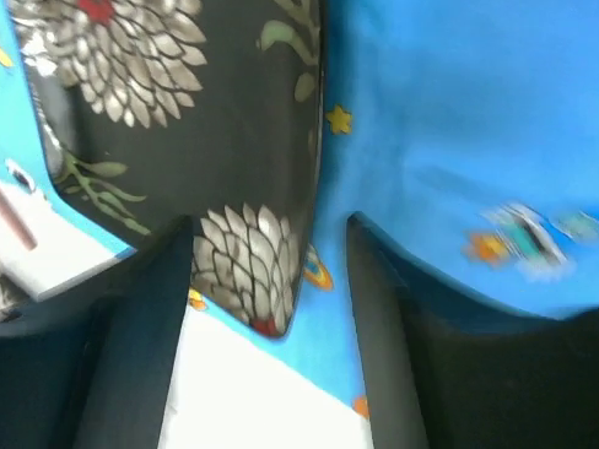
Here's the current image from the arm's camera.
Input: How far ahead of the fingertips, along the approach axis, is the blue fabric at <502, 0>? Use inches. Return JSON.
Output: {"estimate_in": 1.4}
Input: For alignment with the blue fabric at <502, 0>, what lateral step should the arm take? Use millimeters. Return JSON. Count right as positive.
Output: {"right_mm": 65}
